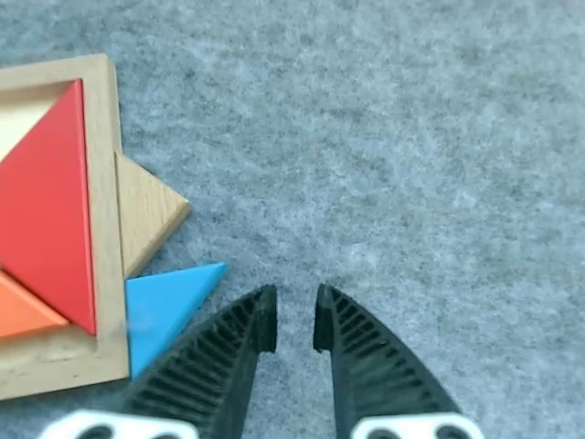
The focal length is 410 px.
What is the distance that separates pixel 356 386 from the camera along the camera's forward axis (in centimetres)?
8.6

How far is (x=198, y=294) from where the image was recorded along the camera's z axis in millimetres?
137

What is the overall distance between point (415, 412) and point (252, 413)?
7.2 centimetres

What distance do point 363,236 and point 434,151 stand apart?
0.044 meters

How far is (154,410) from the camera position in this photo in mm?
77

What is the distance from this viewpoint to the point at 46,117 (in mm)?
145

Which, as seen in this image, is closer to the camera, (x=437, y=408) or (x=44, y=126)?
(x=437, y=408)

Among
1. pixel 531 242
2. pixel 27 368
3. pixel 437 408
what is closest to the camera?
pixel 437 408

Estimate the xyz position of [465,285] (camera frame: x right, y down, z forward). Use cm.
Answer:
(5.7, 2.3, 14.6)

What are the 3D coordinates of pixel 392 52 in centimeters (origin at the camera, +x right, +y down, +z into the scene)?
(3.6, -6.8, 16.9)

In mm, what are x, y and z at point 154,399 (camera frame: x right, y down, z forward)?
(-29, 35, 81)

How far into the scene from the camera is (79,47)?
0.557ft

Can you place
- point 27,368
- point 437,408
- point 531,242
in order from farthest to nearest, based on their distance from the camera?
point 531,242, point 27,368, point 437,408

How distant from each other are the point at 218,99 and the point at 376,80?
64 mm

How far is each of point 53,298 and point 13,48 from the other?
0.112 meters

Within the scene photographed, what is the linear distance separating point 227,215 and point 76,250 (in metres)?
0.050

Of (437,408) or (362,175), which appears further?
(362,175)

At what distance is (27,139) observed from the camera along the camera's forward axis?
143 millimetres

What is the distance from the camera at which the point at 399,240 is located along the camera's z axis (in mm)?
150

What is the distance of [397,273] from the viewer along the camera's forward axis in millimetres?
147

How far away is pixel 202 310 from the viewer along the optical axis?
144 millimetres

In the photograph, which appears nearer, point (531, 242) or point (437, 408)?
point (437, 408)

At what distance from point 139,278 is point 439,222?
0.348 ft
